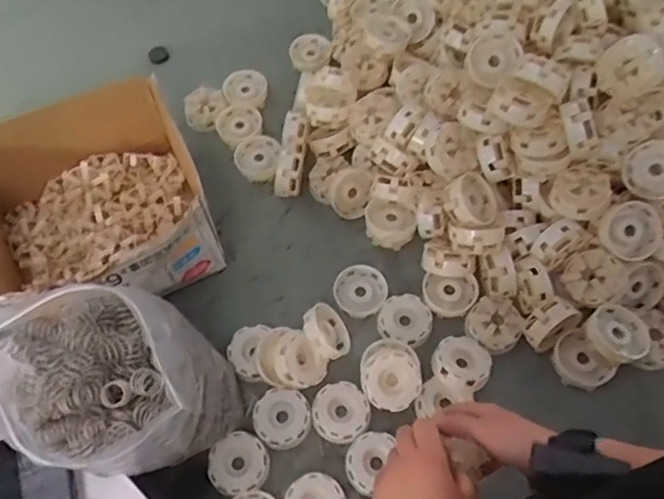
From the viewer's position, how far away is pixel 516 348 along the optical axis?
0.688m

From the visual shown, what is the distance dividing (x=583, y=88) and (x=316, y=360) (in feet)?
1.556

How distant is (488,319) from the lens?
687mm

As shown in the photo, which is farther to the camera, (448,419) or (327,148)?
(327,148)

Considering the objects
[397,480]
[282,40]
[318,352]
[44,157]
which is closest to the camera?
[397,480]

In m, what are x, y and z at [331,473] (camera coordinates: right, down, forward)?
(-0.001, 0.258, 0.643)

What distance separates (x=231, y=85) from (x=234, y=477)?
583 mm

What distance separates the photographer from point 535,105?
0.666 meters

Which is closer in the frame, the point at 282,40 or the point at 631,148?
the point at 631,148

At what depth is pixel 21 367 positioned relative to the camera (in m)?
0.513

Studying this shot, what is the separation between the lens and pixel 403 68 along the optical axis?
31.38 inches

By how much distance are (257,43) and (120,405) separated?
2.135 feet

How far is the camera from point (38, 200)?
0.785 meters

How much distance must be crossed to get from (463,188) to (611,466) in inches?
13.87

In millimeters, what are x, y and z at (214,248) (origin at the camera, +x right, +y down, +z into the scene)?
(-149, -2, 712)

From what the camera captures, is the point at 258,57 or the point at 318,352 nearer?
the point at 318,352

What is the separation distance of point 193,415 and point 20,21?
0.820 metres

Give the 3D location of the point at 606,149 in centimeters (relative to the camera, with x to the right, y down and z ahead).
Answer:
(34.0, -12.4, 69.2)

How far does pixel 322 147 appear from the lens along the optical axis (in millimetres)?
804

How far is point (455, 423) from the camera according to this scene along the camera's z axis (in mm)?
501

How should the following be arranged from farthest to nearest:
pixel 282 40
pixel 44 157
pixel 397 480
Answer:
pixel 282 40 > pixel 44 157 > pixel 397 480

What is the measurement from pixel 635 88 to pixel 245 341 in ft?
1.874

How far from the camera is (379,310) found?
2.354 ft
